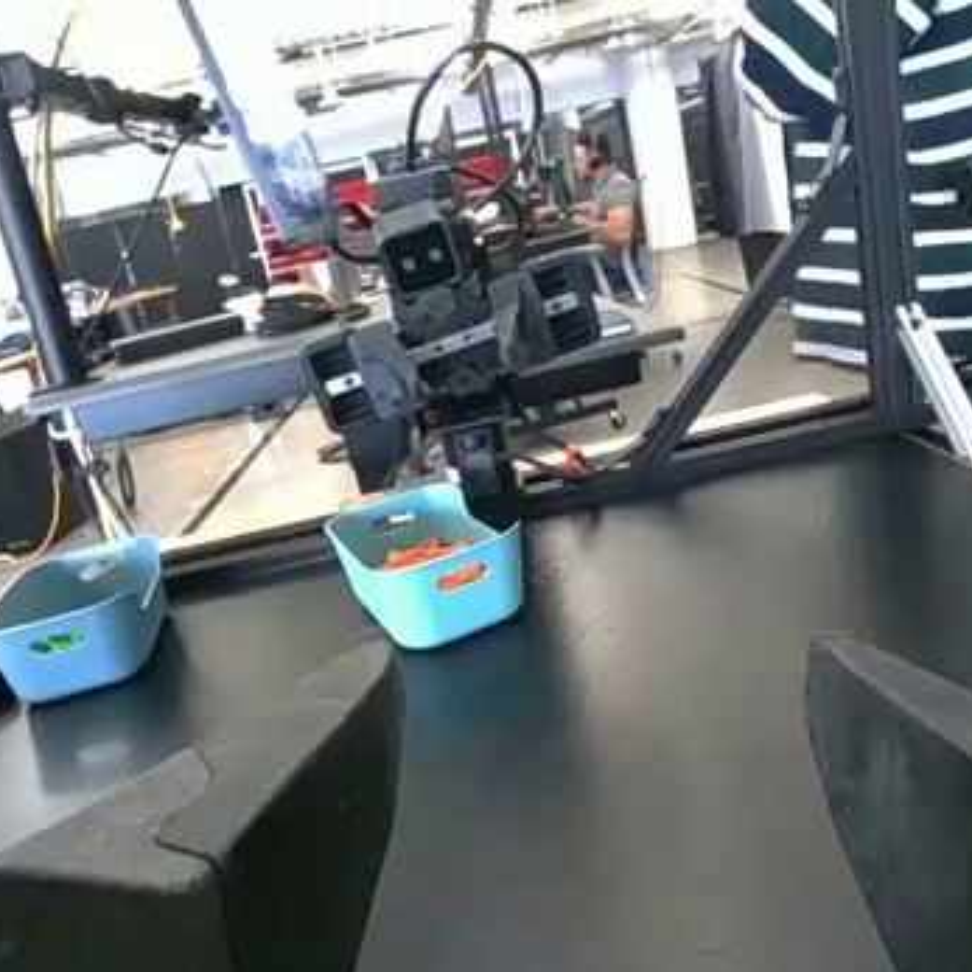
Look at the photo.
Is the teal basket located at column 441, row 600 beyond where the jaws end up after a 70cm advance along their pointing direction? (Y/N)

N

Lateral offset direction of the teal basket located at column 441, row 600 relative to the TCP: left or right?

My answer: left.

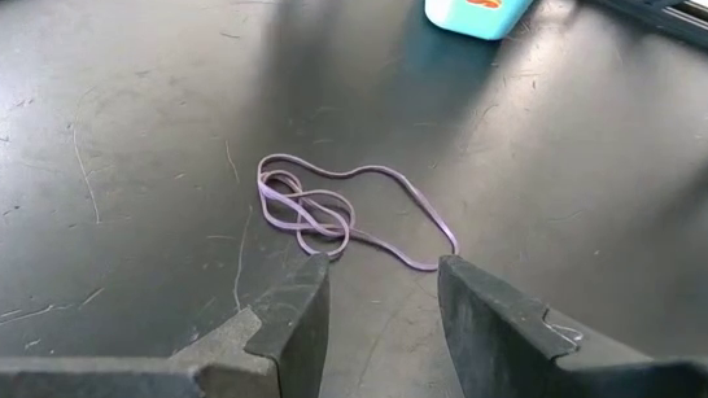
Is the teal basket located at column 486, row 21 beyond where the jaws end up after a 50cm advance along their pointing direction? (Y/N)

N

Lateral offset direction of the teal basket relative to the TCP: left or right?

My answer: right.

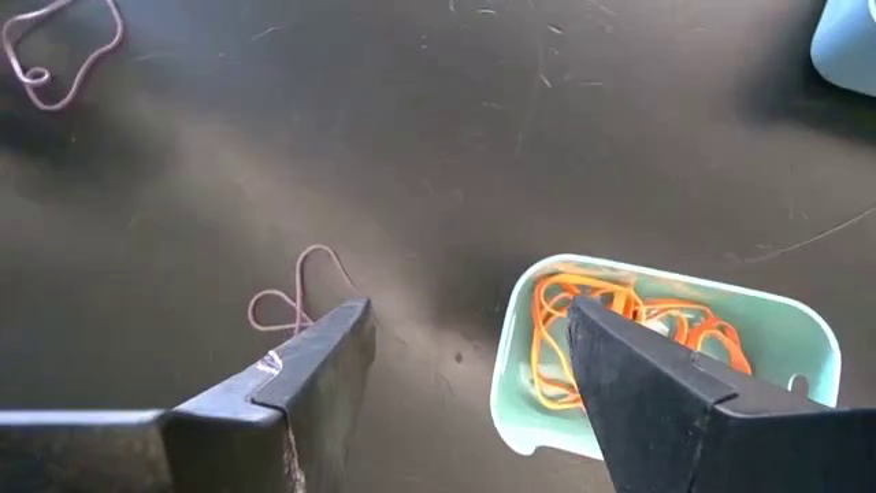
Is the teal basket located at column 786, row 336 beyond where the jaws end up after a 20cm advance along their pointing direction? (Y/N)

N

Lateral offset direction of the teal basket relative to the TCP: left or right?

My answer: right.

